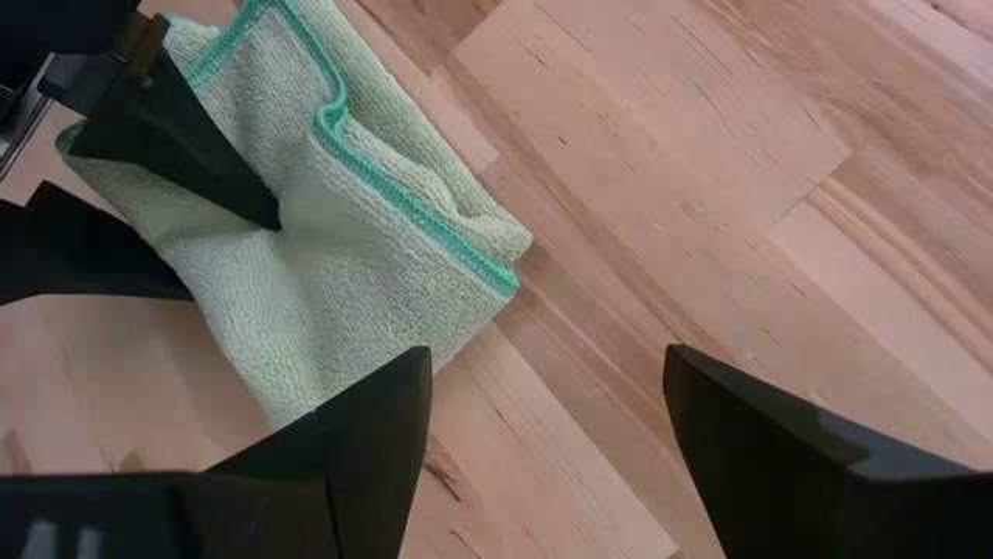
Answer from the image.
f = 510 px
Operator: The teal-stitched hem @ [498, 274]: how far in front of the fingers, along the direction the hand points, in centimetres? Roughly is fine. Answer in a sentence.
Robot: The approach-axis offset between the TCP and the teal-stitched hem @ [498, 274] is 7 cm.
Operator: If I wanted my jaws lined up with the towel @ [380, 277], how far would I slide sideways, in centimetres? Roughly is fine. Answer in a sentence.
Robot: The lateral offset of the towel @ [380, 277] from the gripper fingertips is 6 cm to the left.
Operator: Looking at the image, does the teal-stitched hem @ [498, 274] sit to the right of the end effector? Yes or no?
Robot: no
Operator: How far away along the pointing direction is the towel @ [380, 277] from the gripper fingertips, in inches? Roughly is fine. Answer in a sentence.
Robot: The along-axis distance from the fingertips to the towel @ [380, 277] works out to 3 in.
